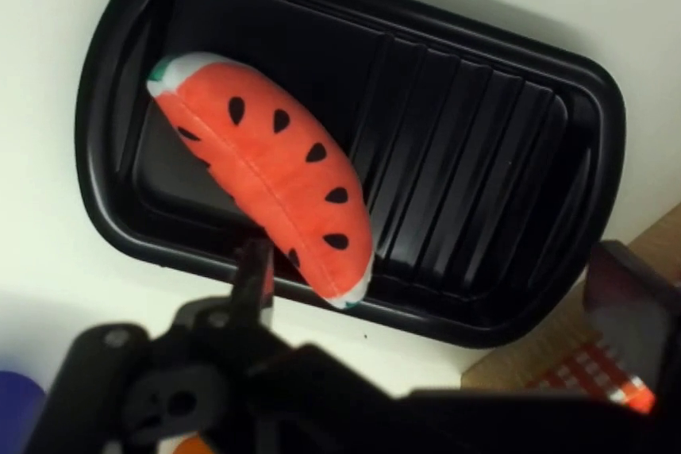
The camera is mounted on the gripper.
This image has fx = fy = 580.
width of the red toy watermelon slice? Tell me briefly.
Somewhere near 53 mm.
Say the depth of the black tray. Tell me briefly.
About 281 mm.
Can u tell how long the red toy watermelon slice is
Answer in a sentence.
It comes to about 124 mm.
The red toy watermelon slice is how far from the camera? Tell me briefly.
About 255 mm.
